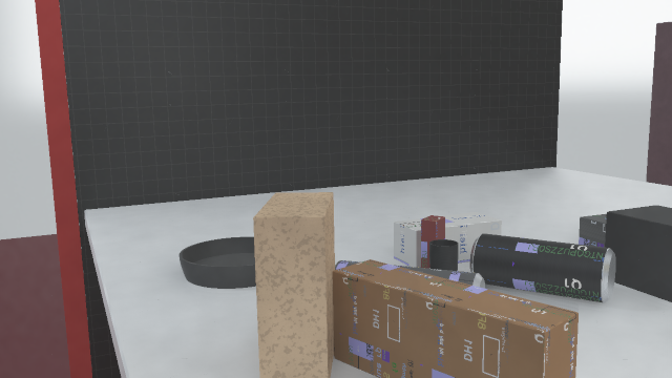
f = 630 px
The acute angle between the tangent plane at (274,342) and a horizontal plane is 90 degrees.
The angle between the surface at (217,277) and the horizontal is 78 degrees.
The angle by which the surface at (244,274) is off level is 80 degrees.
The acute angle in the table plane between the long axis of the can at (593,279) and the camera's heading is 57 degrees.
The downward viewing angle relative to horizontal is 10 degrees.
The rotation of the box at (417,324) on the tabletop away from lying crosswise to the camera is 46 degrees.
